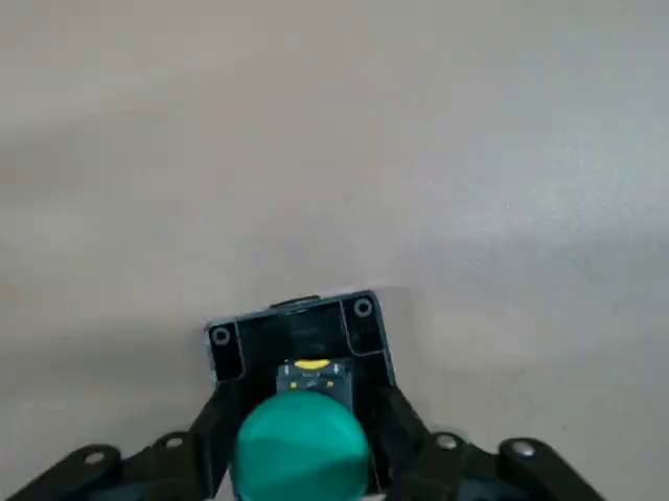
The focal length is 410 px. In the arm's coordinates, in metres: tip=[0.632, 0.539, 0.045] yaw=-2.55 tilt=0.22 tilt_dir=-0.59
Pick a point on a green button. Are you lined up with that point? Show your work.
Green button: pixel (300, 449)
Spot straight below the gripper: (313, 393)
Error right in the image ≈ 0.002 m
Error up in the image ≈ -0.007 m
Image right, in the arm's axes = (cos(yaw), sin(yaw)) = (cos(-2.55), sin(-2.55)) = (-0.830, -0.558)
Image up, in the arm's axes = (-sin(yaw), cos(yaw)) = (0.558, -0.830)
Move = error right × image right + error up × image up = 0.002 × (-0.830, -0.558) + (-0.007) × (0.558, -0.830) = (-0.006, 0.005) m
Target = tip + move = (0.632, 0.539) + (-0.006, 0.005) = (0.626, 0.544) m
Distance to move = √((-0.006)² + 0.005²) = 0.008 m
Lined up (within 0.02 m)? 0.008 < 0.02, so yes
